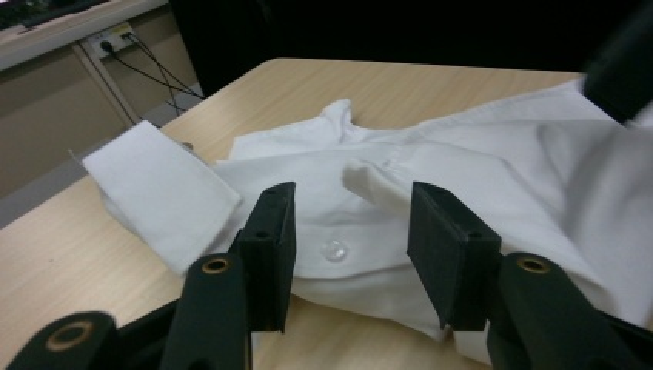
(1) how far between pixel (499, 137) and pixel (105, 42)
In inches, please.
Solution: 61.6 in
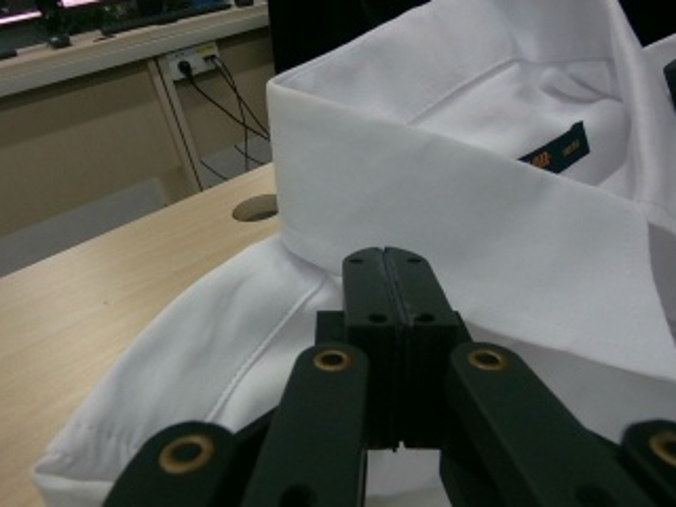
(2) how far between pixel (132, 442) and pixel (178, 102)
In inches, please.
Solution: 61.1 in
